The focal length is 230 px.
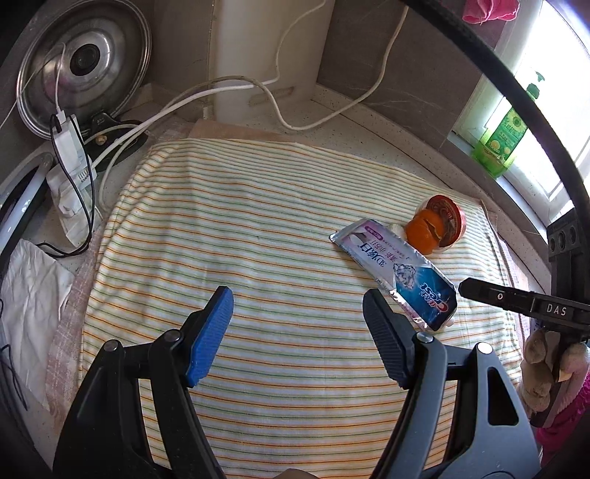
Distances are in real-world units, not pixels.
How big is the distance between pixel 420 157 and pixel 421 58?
0.22m

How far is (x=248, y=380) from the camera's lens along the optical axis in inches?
5.88

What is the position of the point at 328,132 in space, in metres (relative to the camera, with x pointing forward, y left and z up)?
(0.413, -0.064, 0.201)

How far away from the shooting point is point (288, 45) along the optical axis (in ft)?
1.01

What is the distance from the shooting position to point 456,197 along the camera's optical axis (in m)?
0.35

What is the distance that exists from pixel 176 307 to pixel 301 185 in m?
0.20

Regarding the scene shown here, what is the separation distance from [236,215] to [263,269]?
68 mm

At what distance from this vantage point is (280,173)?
0.28 metres

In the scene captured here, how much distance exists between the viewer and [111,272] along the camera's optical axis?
0.548 feet

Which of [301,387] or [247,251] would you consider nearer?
[301,387]

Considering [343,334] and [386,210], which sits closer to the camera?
[343,334]

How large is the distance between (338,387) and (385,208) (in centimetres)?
23.0

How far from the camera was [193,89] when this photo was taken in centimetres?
28.8

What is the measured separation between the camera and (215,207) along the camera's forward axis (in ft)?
0.76

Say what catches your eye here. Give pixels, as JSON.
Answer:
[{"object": "white cables", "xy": [236, 86]}]

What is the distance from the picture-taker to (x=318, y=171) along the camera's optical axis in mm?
303

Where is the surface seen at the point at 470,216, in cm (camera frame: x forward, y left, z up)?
(32.2, -31.6, 3.1)

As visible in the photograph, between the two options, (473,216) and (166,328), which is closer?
(166,328)
